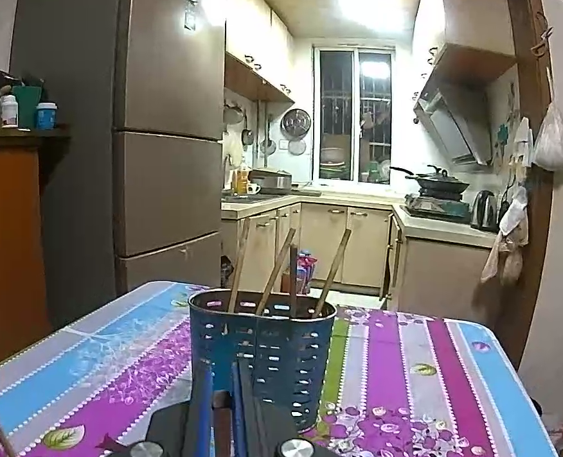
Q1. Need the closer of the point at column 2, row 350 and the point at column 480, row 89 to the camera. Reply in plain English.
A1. The point at column 2, row 350 and the point at column 480, row 89 differ in depth, and the closer of them is the point at column 2, row 350.

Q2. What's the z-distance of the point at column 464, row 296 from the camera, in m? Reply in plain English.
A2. The z-distance from the camera to the point at column 464, row 296 is 1.70 m.

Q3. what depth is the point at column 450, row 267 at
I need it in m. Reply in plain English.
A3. Measured from the camera, the point at column 450, row 267 is 1.70 m away.

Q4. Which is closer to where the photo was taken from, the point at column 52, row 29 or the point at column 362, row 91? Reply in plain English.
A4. Of the point at column 52, row 29 and the point at column 362, row 91, the one in front from the camera's view is the point at column 52, row 29.

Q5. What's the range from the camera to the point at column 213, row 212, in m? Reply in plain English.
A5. From where the picture was taken, the point at column 213, row 212 is about 1.47 m away.

